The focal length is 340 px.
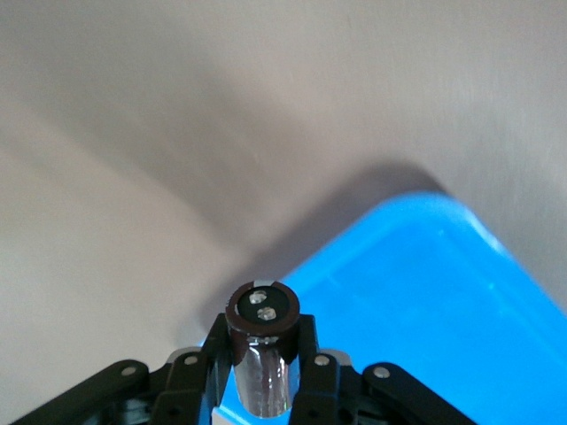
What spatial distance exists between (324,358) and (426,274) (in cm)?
13.2

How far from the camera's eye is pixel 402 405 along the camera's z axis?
94mm

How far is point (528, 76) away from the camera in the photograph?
0.167m

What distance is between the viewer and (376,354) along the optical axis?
0.875ft

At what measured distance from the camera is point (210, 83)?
0.633ft

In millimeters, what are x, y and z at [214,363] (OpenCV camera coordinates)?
(-26, 53, 123)

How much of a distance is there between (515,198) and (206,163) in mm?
185

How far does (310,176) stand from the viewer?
21.0cm

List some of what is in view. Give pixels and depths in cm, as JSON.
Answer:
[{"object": "capacitor", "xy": [262, 353], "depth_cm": 13.3}]

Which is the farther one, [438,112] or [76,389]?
[438,112]

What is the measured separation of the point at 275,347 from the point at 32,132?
217 millimetres

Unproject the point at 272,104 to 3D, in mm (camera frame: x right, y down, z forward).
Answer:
(-8, -63, 193)

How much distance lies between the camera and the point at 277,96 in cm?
19.0

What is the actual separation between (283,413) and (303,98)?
0.522 feet

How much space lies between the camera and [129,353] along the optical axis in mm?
324

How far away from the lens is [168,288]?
27.4 cm

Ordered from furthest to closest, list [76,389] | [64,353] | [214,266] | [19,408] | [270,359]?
[19,408] > [64,353] > [214,266] > [270,359] > [76,389]

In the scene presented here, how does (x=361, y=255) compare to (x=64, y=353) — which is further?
(x=64, y=353)
